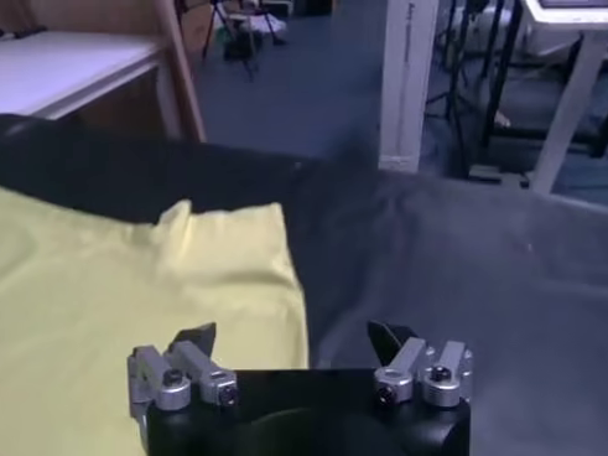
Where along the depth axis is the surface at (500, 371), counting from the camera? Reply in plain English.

The surface at (500, 371) lies at roughly 12.2 inches from the camera.

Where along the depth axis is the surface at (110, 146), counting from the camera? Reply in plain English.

The surface at (110, 146) lies at roughly 24.5 inches from the camera.

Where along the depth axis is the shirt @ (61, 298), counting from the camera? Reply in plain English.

The shirt @ (61, 298) lies at roughly 14.9 inches from the camera.

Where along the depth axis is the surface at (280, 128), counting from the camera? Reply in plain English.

The surface at (280, 128) lies at roughly 100.2 inches from the camera.

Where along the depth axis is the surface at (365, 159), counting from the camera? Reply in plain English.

The surface at (365, 159) lies at roughly 86.7 inches from the camera.

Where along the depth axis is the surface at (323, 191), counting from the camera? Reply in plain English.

The surface at (323, 191) lies at roughly 19.7 inches from the camera.

